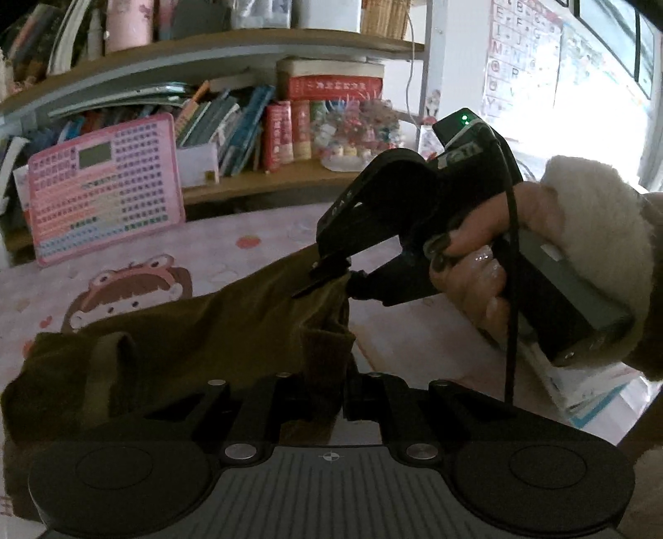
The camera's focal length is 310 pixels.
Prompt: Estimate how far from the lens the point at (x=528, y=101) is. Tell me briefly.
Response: It's about 35.5 inches away.

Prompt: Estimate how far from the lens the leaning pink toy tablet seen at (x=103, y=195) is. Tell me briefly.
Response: It's about 16.2 inches away.

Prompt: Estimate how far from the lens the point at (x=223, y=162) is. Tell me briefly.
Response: It's about 21.5 inches away.

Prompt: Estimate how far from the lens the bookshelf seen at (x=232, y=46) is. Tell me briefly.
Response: It's about 16.7 inches away.

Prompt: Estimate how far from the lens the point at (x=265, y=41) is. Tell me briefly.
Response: It's about 16.1 inches away.

